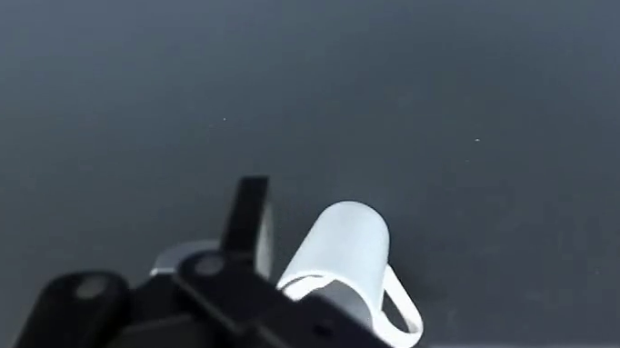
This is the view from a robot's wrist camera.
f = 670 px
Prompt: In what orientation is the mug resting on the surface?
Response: Lying on its side

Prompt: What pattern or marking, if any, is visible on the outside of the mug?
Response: None; it is plain

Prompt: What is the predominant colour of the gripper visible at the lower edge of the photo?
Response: The gripper is predominantly black.

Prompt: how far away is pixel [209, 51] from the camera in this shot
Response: Roughly 23.0 inches.

